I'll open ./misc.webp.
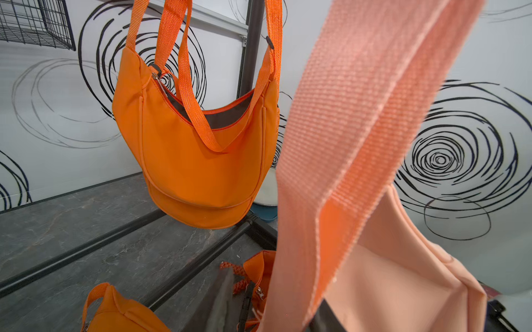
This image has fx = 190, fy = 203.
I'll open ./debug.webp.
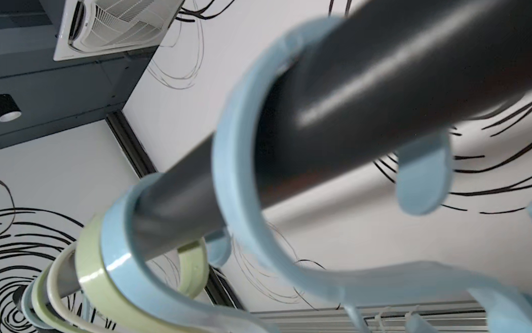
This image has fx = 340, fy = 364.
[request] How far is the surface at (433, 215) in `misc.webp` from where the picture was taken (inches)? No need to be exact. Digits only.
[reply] 19
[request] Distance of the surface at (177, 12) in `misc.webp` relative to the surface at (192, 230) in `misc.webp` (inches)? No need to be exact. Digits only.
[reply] 15
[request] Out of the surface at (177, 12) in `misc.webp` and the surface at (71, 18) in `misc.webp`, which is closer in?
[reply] surface at (177, 12) in `misc.webp`
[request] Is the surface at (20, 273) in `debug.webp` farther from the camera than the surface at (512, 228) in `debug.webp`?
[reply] Yes
